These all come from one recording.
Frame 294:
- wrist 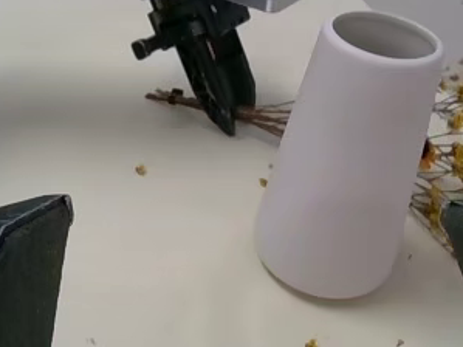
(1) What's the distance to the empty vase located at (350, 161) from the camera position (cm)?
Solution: about 28.4 centimeters
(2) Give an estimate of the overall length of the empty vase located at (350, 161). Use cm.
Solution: about 14.8 centimeters
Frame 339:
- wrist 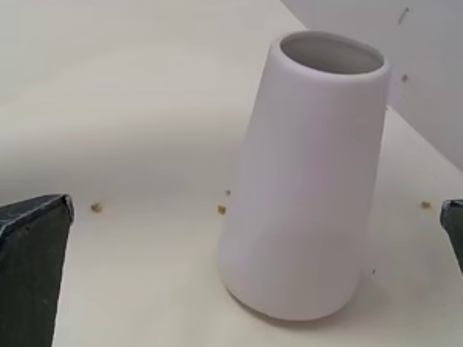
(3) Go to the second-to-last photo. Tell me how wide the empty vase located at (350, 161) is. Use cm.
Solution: about 6.9 centimeters
